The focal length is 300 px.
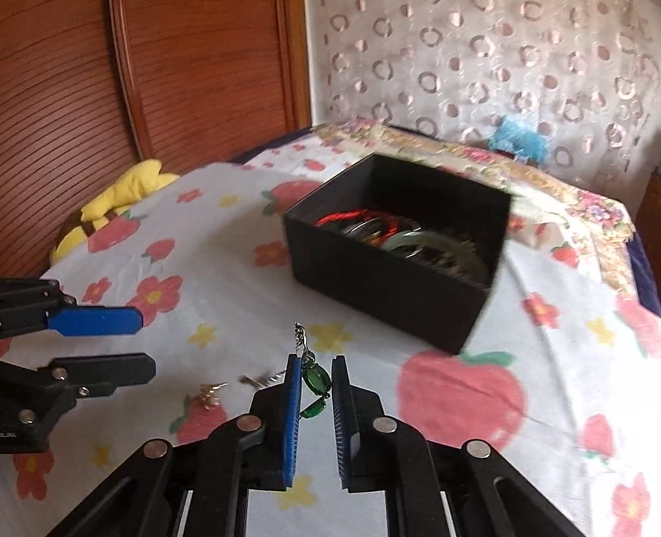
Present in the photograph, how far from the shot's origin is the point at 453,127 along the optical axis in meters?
1.72

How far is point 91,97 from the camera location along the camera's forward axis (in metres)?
0.52

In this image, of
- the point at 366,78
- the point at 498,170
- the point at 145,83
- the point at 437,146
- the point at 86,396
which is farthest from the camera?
the point at 366,78

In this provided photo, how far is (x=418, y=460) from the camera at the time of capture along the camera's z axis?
0.06 meters

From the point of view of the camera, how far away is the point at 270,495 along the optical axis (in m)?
0.11

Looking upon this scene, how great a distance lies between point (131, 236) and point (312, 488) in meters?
0.30

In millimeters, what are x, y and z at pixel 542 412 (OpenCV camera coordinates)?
(126, 81, 131)

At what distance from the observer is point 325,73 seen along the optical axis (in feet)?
6.24

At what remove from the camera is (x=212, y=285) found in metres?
0.22

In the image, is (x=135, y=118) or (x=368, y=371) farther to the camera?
(x=135, y=118)

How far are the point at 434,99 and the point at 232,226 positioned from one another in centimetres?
190.1

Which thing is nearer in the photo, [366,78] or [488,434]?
[488,434]

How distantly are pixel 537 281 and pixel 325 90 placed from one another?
2.24m

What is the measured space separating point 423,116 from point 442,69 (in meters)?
0.37

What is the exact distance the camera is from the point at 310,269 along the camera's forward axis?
19.5 centimetres

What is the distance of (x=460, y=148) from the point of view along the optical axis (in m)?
1.16

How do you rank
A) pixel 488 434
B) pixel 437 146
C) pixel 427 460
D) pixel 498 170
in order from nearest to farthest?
pixel 427 460, pixel 488 434, pixel 498 170, pixel 437 146

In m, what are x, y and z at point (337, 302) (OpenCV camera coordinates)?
(0.005, 0.023, 0.201)

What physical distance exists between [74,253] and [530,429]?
1.491 ft

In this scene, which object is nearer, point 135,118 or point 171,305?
point 171,305

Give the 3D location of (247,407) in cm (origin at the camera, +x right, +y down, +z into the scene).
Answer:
(-4.4, 7.4, 14.6)

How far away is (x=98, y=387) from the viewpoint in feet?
0.32

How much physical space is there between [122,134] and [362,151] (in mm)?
841
